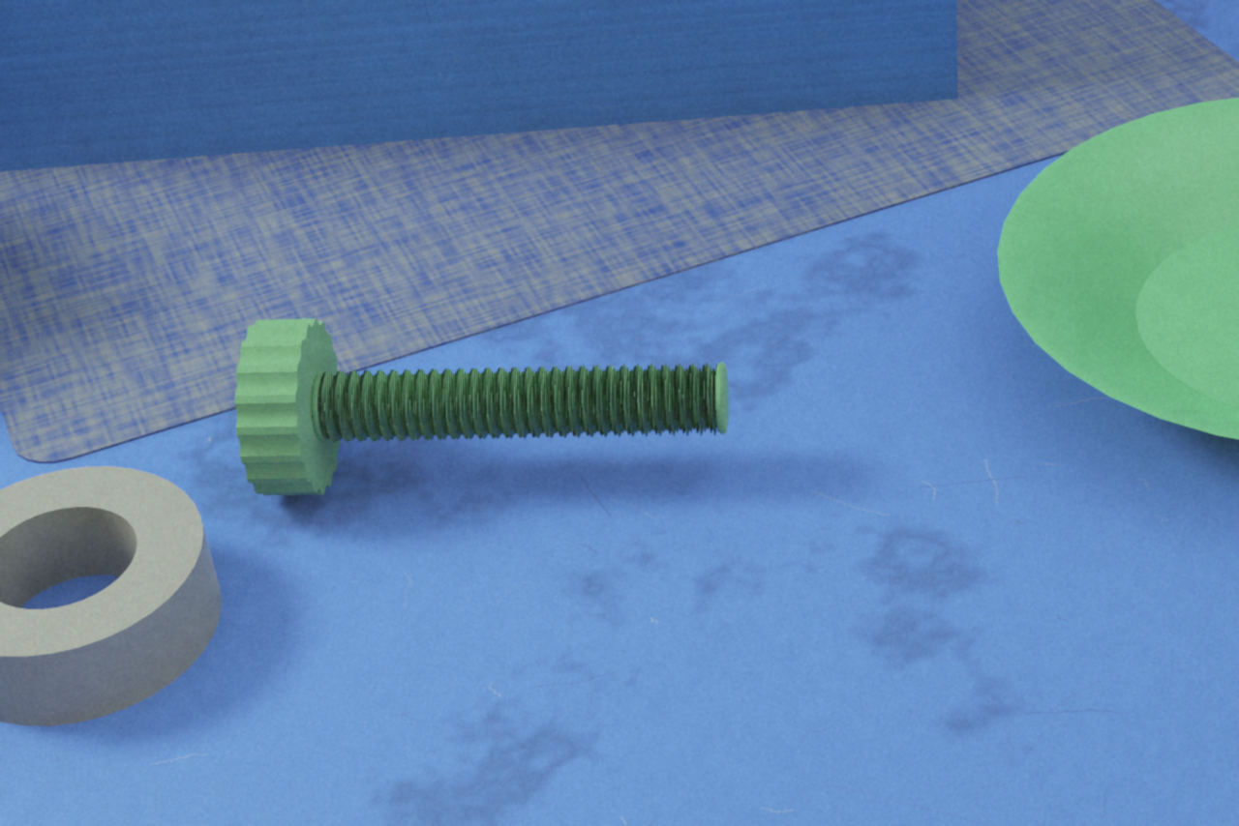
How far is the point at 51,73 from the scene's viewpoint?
2.077 feet

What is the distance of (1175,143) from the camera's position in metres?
0.574

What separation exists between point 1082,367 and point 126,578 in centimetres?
20.2

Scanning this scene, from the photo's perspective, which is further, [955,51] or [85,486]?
[955,51]

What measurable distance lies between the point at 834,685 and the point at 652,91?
0.730 ft

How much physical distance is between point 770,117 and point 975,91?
55 millimetres

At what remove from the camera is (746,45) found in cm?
62.4

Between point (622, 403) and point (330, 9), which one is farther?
point (330, 9)

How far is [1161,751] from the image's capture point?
1.441ft

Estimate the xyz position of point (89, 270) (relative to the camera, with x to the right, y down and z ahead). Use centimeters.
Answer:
(-13.5, -3.6, 60.7)

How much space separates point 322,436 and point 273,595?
38mm

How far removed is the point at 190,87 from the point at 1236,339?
281 mm

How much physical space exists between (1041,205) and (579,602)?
0.152m

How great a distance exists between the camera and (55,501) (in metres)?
0.501

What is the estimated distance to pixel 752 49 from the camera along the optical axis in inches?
24.58

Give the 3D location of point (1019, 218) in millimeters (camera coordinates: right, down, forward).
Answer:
(92, -45, 548)

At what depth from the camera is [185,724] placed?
0.470m

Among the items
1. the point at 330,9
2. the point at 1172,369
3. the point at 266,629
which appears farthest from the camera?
the point at 330,9

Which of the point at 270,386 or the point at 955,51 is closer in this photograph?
the point at 270,386

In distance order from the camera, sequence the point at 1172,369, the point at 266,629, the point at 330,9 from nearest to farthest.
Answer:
the point at 266,629 < the point at 1172,369 < the point at 330,9

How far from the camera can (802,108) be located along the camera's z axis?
635mm

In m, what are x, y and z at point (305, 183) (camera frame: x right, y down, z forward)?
(-0.083, -0.061, 0.631)

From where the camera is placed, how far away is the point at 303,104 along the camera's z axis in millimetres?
637
